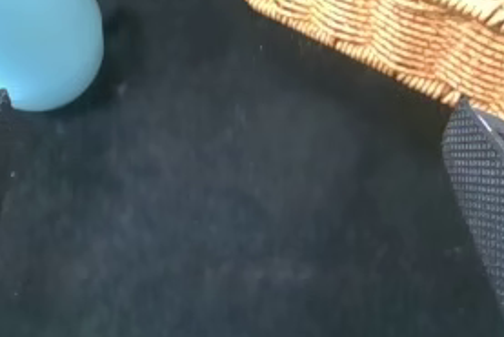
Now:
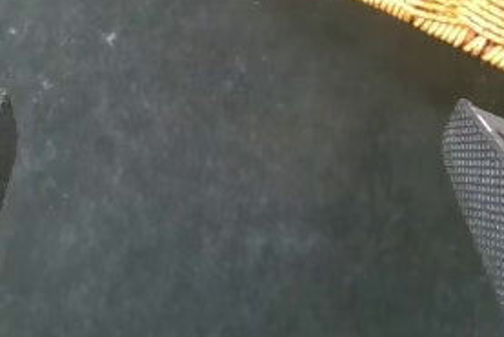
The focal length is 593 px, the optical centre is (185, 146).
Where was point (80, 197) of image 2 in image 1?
[93, 234]
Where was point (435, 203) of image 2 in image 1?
[417, 241]
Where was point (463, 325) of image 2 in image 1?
out of view
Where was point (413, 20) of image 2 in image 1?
[396, 75]
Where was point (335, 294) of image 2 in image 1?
[327, 324]
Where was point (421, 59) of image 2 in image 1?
[403, 110]
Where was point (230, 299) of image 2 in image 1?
[230, 329]
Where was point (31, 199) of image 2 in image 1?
[47, 235]
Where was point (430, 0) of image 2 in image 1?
[410, 58]
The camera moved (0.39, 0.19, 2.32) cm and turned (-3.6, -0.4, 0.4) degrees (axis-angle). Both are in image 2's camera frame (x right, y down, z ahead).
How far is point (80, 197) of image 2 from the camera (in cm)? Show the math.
In image 1: (93, 234)
Lens distortion: small
Without the rotation = (93, 234) rotated by (3.6, 0.4, -0.4) degrees = (98, 197)
Parallax in x = 98 - 80 = 18 px
Pixels from centre = 98 - 185 = -87 px
Depth = (focal length * move right - pixels from centre * move ahead) / parallax = (593 * 0.39 - (-87) * 2.32) / 18 = (231.27 - (-201.84)) / 18 = 433.11 / 18 = 24.1 cm
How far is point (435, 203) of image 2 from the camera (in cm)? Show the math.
In image 1: (417, 241)
Lens distortion: small
Without the rotation = (417, 241) rotated by (3.6, 0.4, -0.4) degrees = (420, 202)
Parallax in x = 420 - 435 = -15 px
Pixels from centre = 420 - 185 = 235 px
Depth = (focal length * move right - pixels from centre * move ahead) / parallax = (593 * 0.39 - 235 * 2.32) / (-15) = (231.27 - 545.2) / (-15) = -313.93 / (-15) = 20.9 cm
